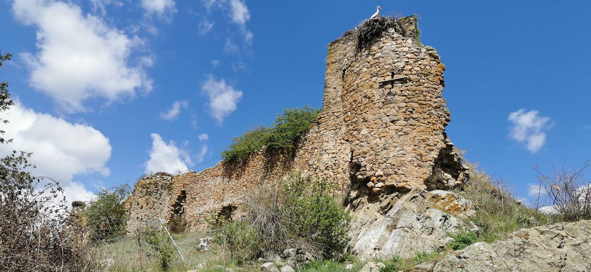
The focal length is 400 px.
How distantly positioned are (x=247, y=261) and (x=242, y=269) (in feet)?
1.84

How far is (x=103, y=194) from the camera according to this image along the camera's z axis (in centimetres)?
2180

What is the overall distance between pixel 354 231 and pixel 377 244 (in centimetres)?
90

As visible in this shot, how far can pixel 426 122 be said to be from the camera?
25.5ft

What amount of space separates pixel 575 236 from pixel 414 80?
426 centimetres

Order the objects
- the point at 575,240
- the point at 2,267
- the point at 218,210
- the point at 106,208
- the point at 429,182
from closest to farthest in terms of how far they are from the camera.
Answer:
the point at 575,240 < the point at 2,267 < the point at 429,182 < the point at 218,210 < the point at 106,208

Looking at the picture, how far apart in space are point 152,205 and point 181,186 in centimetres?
178

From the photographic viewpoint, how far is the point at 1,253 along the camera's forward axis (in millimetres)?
5977

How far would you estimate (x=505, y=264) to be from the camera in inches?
184

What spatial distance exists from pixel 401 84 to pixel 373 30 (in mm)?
1608

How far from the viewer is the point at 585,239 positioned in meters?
4.65

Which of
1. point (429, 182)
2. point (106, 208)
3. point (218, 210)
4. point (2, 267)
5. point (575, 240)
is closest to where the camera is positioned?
point (575, 240)

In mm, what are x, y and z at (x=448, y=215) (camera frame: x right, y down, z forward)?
(2467, 1287, 6418)

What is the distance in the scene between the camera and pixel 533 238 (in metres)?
4.82

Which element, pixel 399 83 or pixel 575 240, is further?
pixel 399 83

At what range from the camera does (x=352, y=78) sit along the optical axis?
917cm

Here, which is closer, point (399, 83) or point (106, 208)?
point (399, 83)

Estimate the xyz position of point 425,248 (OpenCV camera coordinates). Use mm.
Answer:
(1927, 1669, 5906)

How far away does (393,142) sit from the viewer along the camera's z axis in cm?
763

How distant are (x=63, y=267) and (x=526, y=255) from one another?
6.72m

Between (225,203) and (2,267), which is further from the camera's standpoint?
(225,203)

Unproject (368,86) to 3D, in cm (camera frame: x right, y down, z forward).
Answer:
(158, -106, 857)

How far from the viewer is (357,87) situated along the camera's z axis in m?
8.89
